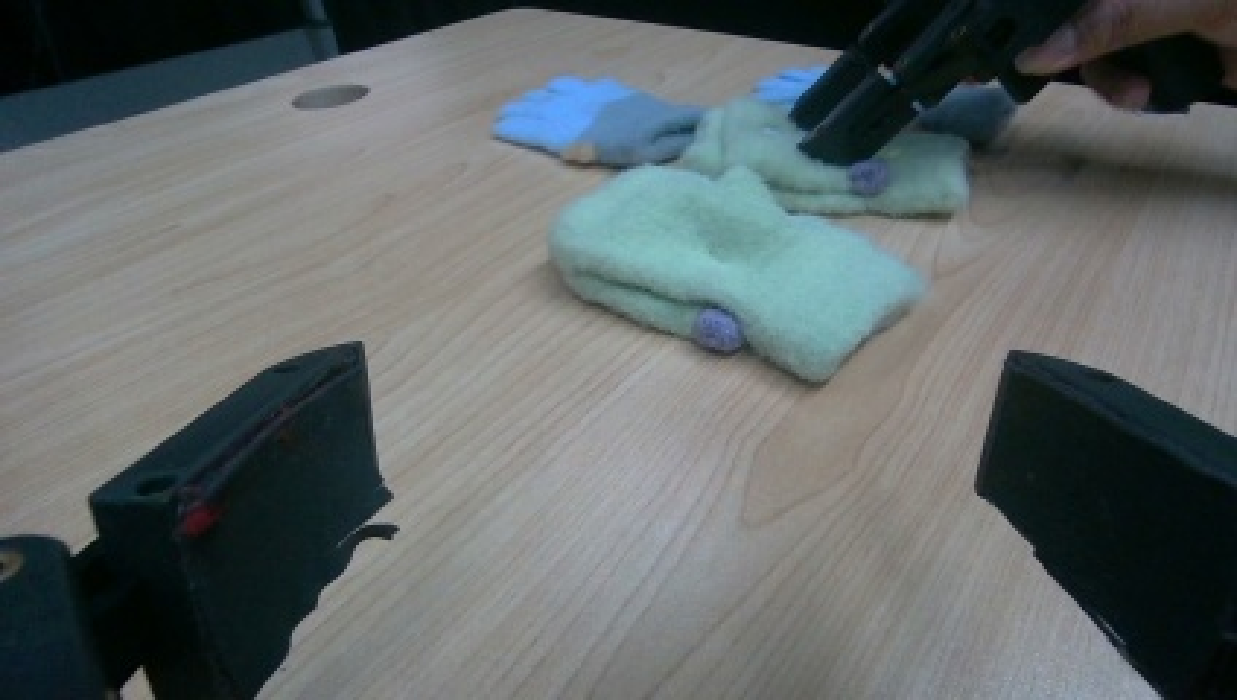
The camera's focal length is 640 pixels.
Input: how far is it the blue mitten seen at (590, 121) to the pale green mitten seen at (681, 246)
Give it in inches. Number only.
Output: 5.8
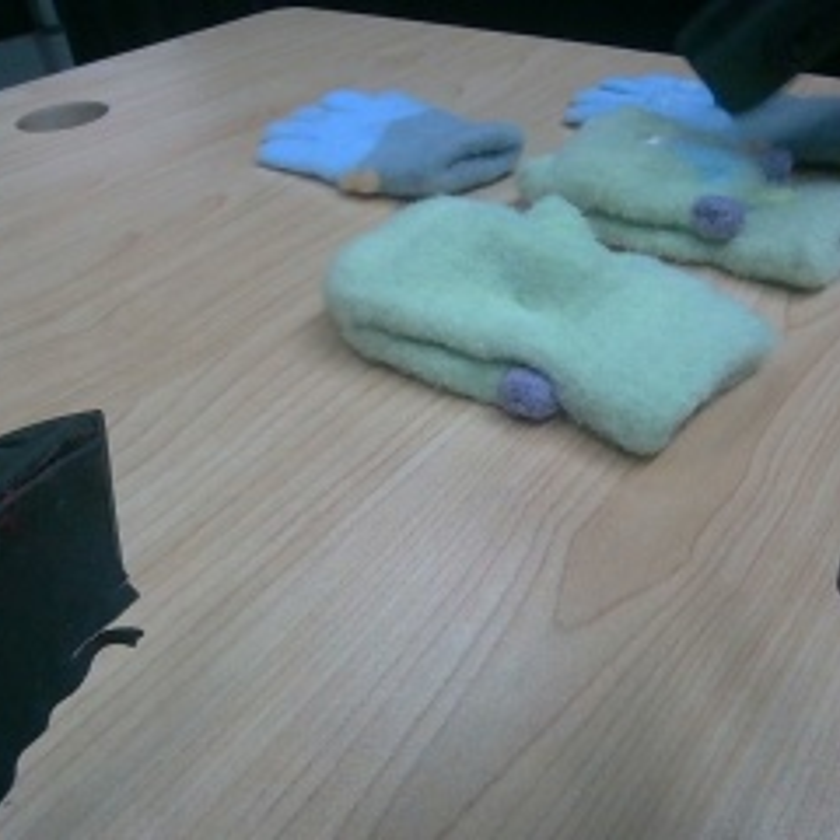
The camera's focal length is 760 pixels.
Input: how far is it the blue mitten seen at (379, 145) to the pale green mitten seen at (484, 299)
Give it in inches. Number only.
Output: 5.7
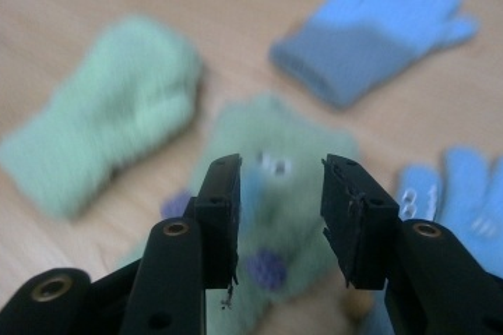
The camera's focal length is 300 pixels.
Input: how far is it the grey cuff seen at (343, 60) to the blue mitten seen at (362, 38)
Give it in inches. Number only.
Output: 0.9
